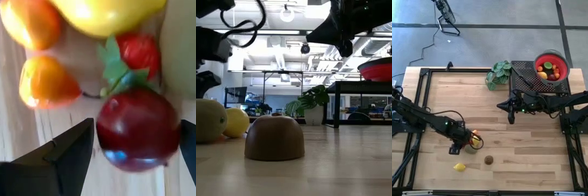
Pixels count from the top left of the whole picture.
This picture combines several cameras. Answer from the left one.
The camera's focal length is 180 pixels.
[INFO] the yellow fruit @ (108,13) left-right offset from the fingertips: Left by 1.6 cm
[INFO] the dark red round fruit @ (138,130) distance to camera: 8.3 cm
[INFO] the strawberry @ (138,52) vertical offset from gripper line, end-effector frame: Up by 4.7 cm
[INFO] the strawberry @ (138,52) depth value: 9.2 cm
